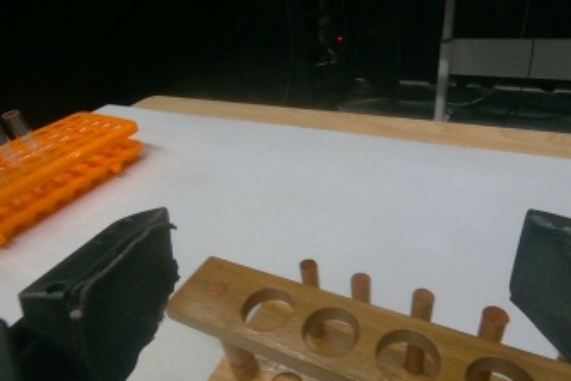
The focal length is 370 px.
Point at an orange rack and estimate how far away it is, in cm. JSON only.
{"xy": [11, 185], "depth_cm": 35.4}
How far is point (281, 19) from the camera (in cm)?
144.9
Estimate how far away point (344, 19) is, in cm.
202.6
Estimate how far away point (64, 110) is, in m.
1.23
